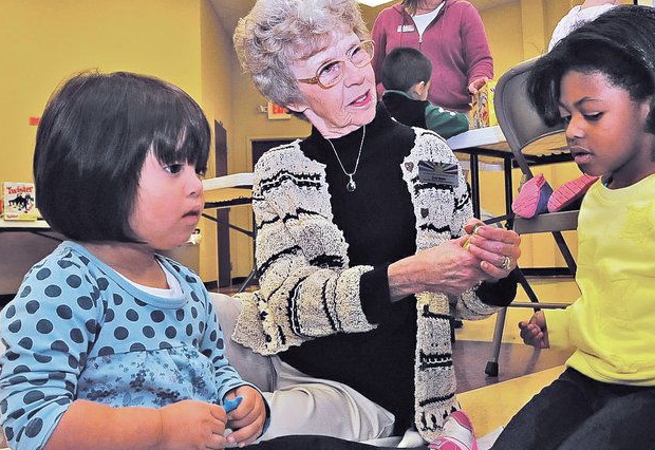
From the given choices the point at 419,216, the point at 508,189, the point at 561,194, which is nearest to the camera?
the point at 419,216

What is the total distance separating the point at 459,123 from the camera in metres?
2.28

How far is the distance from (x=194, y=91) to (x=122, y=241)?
6515mm

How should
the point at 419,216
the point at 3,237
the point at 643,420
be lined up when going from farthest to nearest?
the point at 3,237 > the point at 419,216 > the point at 643,420

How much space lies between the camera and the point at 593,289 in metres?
1.07

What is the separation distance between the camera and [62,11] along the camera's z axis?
6494 mm

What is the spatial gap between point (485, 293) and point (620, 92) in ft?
1.48

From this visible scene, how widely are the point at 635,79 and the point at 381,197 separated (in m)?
0.54

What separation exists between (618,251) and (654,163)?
136 millimetres

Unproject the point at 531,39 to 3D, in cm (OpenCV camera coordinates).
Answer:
(233, -212, 788)

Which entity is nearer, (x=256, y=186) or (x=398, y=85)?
(x=256, y=186)

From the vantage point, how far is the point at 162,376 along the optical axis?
845 mm

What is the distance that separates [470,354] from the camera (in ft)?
9.05

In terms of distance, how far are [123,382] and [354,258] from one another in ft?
1.98

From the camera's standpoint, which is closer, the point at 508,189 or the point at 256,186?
the point at 256,186

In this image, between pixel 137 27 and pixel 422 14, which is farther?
pixel 137 27

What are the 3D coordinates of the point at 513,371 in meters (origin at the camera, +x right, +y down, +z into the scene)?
(0.62, 0.49, 2.32)

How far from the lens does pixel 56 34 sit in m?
6.47

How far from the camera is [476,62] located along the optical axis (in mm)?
3517

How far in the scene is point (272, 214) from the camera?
4.53ft

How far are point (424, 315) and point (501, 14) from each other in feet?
25.2

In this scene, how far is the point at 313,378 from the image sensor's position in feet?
4.54

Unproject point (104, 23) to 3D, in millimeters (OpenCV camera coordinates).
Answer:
(-2149, -1936, 6724)
